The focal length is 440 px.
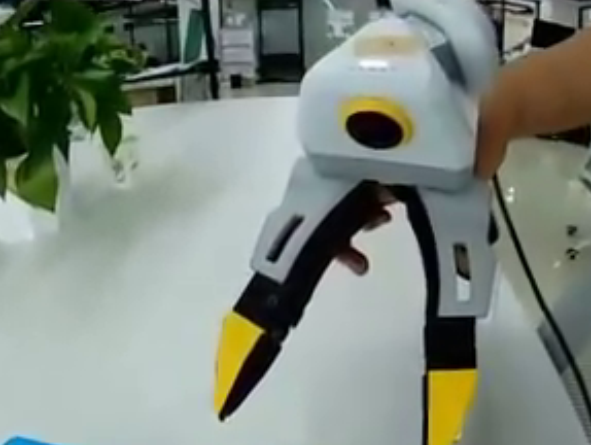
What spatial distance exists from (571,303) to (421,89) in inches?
11.23

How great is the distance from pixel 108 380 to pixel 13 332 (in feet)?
0.469

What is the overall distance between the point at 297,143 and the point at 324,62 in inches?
31.78

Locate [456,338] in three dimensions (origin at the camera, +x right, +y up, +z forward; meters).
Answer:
(0.067, -0.047, 0.167)

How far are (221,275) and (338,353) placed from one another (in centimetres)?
16.7

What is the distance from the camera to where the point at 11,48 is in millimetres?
441

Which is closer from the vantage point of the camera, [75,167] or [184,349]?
[184,349]

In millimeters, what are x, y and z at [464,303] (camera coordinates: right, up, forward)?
(71, -33, 171)

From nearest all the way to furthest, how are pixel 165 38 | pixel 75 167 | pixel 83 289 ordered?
pixel 83 289 < pixel 75 167 < pixel 165 38

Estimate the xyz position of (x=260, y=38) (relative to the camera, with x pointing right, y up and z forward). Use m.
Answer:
(-0.505, 2.767, 6.074)

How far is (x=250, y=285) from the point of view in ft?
0.666

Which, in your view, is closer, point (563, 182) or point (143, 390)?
point (143, 390)

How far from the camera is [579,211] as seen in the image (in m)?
2.766

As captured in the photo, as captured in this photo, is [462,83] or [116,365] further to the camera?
[116,365]

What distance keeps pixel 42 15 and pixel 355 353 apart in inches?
21.88

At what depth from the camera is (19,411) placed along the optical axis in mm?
262

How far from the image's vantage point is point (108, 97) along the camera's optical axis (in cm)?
49.2

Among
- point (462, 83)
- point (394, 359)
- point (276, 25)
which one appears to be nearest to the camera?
point (462, 83)

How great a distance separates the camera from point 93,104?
0.472m

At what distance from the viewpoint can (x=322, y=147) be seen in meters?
0.188

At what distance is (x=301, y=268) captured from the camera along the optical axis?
0.203 m

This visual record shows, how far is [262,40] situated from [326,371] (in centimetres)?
646.0

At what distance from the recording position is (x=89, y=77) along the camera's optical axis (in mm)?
462
